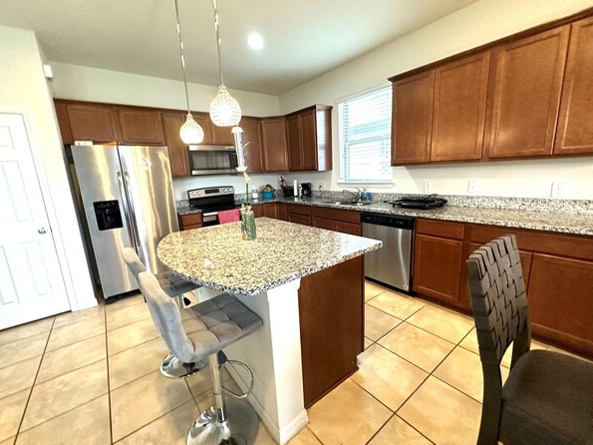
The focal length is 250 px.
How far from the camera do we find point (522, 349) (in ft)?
3.95

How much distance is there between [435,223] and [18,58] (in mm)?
4103

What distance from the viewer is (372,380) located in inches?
65.5

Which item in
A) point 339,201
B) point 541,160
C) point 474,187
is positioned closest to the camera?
point 541,160

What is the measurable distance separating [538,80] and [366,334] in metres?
2.33

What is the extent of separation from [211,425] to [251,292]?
1.00m

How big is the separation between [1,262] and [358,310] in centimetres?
330

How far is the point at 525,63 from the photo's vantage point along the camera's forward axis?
6.36 ft

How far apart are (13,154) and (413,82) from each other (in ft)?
12.8

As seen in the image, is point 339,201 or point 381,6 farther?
point 339,201

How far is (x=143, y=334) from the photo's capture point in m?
2.26

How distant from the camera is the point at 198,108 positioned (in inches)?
154

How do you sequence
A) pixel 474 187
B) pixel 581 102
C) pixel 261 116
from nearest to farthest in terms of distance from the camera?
pixel 581 102 → pixel 474 187 → pixel 261 116

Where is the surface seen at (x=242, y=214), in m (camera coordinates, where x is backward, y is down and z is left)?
(-1.67, -0.06, 0.36)

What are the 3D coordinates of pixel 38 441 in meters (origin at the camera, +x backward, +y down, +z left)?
(-1.36, 1.19, 1.41)

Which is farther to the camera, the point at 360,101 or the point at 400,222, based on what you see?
the point at 360,101

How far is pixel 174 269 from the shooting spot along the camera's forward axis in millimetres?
1211

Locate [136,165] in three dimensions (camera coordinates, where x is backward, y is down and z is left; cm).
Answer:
(-286, -65, 183)

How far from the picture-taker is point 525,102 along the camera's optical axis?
1.97 meters

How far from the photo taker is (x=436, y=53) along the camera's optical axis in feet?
8.66

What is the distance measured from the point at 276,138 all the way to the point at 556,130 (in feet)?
11.3

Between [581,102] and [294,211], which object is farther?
[294,211]

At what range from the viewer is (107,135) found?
3093 mm
